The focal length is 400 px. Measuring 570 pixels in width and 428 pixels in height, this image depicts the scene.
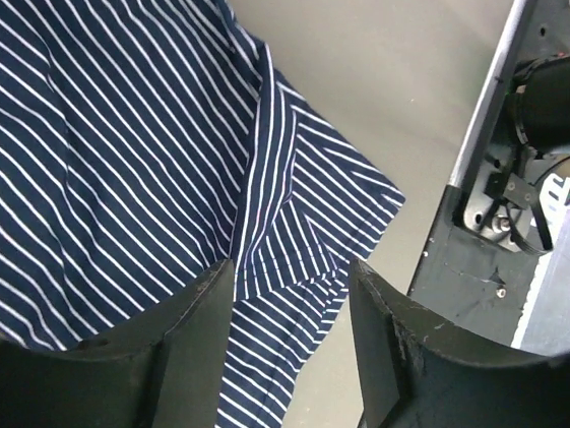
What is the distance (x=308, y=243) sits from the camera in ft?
0.675

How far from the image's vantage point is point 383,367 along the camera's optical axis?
91 mm

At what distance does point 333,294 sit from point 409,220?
0.072m

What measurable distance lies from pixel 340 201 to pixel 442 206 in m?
0.083

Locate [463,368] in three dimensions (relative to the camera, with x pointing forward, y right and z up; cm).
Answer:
(4.8, 2.2, -1.9)

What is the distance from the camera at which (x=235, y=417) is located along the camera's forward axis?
189 millimetres

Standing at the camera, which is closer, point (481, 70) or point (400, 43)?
point (400, 43)

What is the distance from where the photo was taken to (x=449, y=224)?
0.267 metres

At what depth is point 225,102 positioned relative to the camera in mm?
188

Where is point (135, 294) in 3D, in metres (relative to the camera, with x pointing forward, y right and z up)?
(0.169, -0.064, -0.034)

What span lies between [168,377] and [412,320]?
0.172 feet

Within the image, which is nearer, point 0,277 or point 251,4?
point 0,277

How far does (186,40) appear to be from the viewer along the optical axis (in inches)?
6.92

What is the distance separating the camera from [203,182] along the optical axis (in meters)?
0.186

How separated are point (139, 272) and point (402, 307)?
118 mm

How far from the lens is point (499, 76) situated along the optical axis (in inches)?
10.82

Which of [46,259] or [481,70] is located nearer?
[46,259]

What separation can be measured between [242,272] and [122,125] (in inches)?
3.28

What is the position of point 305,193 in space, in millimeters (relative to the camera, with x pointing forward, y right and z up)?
(214, 11, 11)

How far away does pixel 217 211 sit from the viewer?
18.7 centimetres

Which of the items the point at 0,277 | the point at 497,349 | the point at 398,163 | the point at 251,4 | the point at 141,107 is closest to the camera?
the point at 497,349

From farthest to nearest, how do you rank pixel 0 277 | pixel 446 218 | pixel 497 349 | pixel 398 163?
pixel 446 218 → pixel 398 163 → pixel 0 277 → pixel 497 349

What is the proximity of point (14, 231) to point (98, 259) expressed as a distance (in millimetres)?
31
